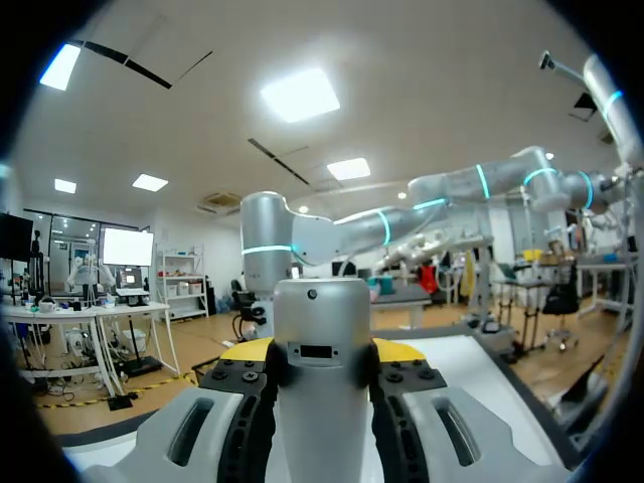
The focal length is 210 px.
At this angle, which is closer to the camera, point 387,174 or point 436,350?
point 436,350

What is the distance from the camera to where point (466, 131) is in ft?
6.839

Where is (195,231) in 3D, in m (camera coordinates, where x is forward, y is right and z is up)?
(4.564, -3.251, 0.421)

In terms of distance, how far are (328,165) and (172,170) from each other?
8.275 feet

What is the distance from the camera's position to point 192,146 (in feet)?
6.993

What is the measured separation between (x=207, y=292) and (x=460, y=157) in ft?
19.706

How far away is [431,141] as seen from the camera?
2457 millimetres

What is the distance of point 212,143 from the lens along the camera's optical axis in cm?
218.4

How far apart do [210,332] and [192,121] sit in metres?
3.247

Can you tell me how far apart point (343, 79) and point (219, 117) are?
1.336m

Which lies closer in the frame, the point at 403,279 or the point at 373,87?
the point at 373,87

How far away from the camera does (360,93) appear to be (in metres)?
1.677

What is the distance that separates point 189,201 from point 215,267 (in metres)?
1.863

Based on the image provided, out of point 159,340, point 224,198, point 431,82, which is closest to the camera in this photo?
point 431,82

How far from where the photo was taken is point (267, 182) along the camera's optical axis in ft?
11.814

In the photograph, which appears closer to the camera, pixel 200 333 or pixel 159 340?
pixel 159 340

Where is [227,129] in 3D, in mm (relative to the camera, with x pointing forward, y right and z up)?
(1995, -1147, 1386)

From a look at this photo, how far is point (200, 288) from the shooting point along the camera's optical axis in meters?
4.350

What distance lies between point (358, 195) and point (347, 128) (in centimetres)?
218.9

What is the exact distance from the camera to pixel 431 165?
10.400ft

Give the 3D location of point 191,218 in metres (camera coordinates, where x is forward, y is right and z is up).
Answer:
(4.489, -3.350, 0.745)

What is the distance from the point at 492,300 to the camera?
10.698ft

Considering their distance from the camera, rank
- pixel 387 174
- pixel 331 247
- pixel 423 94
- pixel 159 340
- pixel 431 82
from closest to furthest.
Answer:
pixel 331 247
pixel 431 82
pixel 423 94
pixel 159 340
pixel 387 174
